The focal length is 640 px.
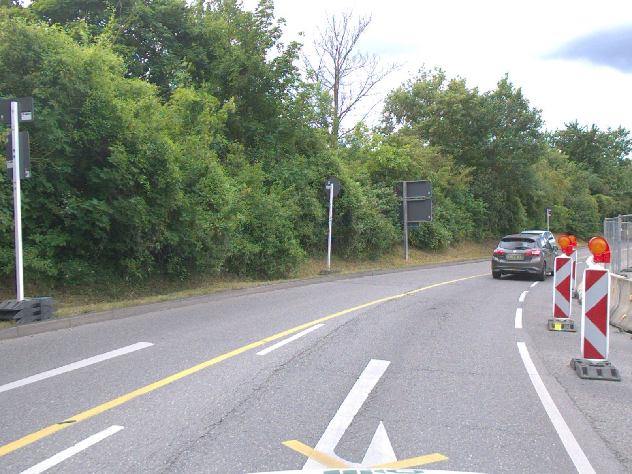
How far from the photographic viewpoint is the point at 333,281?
18906mm

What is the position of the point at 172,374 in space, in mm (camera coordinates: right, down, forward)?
(-1523, 1388, 6849)

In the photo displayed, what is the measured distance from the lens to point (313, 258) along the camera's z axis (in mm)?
23535

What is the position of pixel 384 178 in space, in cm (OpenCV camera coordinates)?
(338, -274, 3108)

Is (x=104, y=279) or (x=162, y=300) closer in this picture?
(x=162, y=300)

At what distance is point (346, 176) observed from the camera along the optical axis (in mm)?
23781

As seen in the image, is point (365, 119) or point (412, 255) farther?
point (365, 119)

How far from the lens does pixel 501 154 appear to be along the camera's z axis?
4178 centimetres

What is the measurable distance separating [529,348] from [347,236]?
16696 millimetres

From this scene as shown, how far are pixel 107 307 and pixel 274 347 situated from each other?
367 centimetres

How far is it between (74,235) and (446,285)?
1062cm

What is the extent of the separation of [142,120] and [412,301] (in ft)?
24.0

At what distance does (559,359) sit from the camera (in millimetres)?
8174

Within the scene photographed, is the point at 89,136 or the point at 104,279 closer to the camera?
the point at 89,136

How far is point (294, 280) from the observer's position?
17737 millimetres

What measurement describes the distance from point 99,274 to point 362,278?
9.30 m

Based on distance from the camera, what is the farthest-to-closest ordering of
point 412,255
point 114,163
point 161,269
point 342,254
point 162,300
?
point 412,255 → point 342,254 → point 161,269 → point 162,300 → point 114,163

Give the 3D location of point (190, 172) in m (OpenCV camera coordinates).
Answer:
(-2.61, -1.27, 13.34)

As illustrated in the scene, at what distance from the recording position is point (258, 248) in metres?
17.4

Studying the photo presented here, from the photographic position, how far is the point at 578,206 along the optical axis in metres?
58.7

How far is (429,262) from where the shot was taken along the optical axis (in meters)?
28.4

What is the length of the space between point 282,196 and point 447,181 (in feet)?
61.6

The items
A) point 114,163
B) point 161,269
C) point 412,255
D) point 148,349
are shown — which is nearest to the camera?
point 148,349
